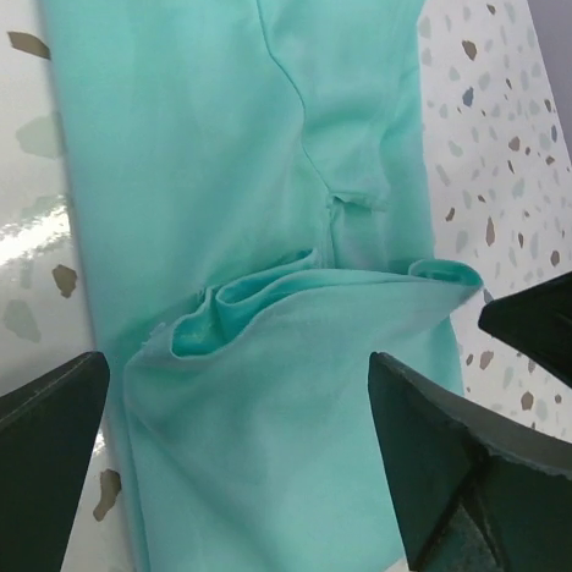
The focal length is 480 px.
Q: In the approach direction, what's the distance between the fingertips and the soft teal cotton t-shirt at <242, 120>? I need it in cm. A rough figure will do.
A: 13
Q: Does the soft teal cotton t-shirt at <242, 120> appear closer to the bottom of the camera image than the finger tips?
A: no
